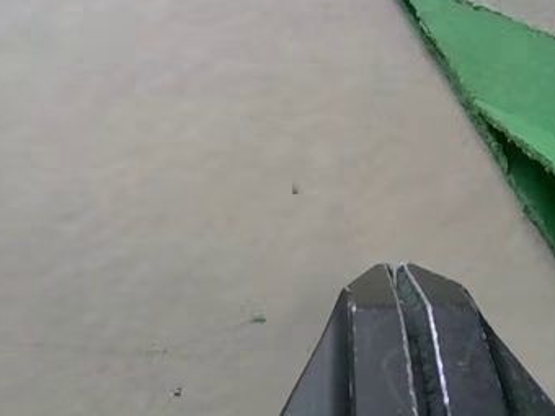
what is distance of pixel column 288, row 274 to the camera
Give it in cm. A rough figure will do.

10 cm.

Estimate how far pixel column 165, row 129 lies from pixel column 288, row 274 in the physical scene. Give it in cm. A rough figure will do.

4 cm.

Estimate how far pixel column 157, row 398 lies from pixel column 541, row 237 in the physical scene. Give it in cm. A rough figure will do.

7 cm.

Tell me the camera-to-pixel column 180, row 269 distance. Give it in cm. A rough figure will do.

10 cm.

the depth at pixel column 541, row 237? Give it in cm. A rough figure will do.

11 cm.

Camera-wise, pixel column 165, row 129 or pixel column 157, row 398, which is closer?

Pixel column 157, row 398.

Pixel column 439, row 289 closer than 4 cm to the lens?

Nope.

